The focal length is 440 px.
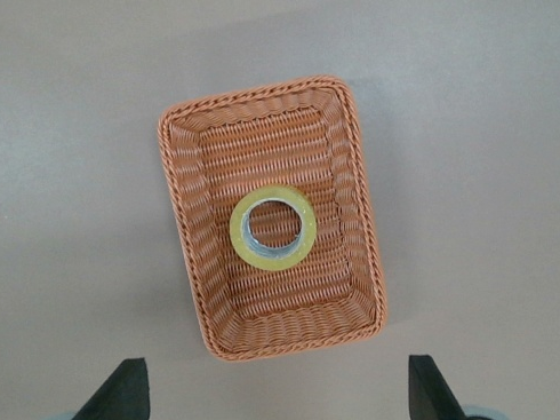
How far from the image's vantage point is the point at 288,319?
0.622 m

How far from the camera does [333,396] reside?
65.1 centimetres

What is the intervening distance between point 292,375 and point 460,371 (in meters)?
0.245

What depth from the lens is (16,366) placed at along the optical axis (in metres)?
0.683

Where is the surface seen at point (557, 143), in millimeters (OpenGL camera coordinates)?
(373, 89, -567)

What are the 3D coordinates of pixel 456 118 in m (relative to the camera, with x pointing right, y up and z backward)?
(0.236, 0.122, -0.574)

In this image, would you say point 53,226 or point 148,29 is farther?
point 53,226

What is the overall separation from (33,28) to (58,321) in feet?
1.342

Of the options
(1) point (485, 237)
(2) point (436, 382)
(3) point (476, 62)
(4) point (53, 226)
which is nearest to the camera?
(2) point (436, 382)

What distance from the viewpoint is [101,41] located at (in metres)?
0.596

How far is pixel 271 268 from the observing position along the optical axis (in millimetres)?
579

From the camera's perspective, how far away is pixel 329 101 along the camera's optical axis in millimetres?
548

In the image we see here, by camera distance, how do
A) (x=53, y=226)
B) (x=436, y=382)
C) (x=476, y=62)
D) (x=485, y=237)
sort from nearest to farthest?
(x=436, y=382) < (x=476, y=62) < (x=485, y=237) < (x=53, y=226)

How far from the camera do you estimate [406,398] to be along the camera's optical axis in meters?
0.643

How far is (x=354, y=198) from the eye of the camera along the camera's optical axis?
55.3 centimetres

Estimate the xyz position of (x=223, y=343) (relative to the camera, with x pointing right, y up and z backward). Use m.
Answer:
(-0.075, -0.179, -0.599)

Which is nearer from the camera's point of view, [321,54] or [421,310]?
[321,54]

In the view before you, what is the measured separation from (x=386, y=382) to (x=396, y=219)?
244mm

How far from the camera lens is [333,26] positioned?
1.862 ft

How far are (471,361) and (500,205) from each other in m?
0.230

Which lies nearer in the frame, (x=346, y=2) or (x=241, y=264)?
(x=346, y=2)

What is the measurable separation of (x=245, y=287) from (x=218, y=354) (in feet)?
0.316

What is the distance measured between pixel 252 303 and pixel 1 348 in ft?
1.252
